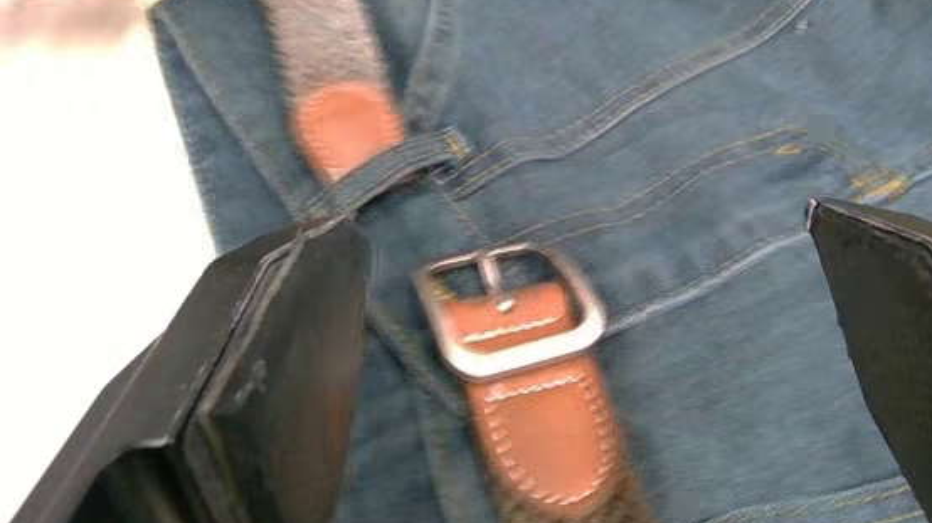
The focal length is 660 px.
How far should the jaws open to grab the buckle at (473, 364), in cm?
4.4 cm

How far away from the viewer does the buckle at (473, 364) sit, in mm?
The camera is 162 mm from the buckle at (473, 364).

